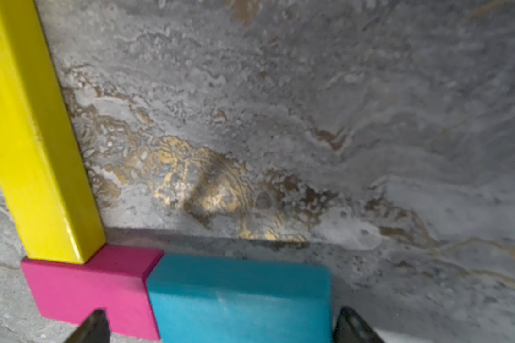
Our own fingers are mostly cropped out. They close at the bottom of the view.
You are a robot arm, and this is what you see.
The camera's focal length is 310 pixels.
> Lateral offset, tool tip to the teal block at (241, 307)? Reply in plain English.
0.5 centimeters to the right to line up with the teal block at (241, 307).
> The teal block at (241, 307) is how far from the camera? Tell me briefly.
The camera is 9.5 centimeters from the teal block at (241, 307).
